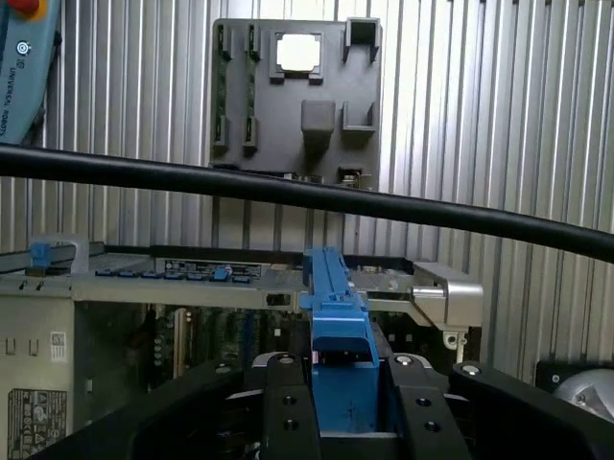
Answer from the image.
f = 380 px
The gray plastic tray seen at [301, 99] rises 5.8 inches from the work surface.
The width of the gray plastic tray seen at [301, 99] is 7.9 inches.
